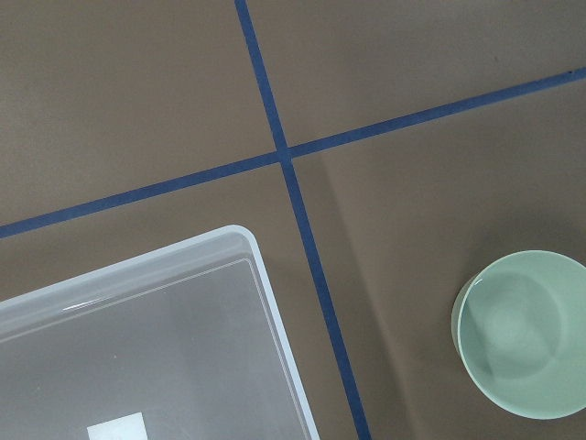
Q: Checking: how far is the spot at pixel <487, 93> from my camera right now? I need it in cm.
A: 37.5 centimetres
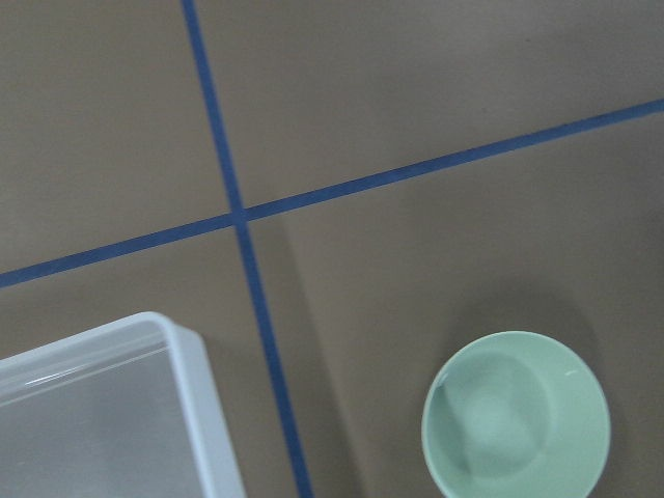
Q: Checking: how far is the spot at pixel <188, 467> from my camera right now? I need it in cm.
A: 32.3 centimetres
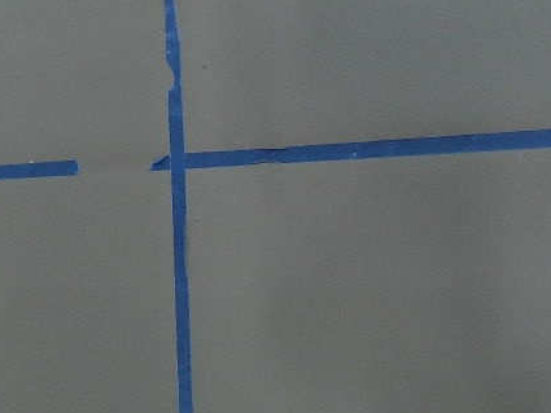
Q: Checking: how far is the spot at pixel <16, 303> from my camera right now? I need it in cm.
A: 41.6 centimetres
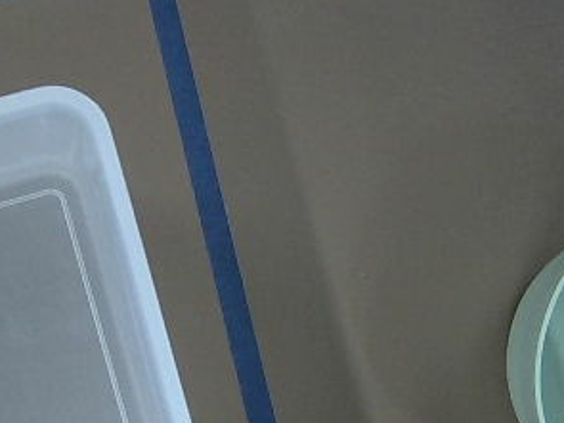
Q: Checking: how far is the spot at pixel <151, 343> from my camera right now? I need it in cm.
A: 22.3 centimetres
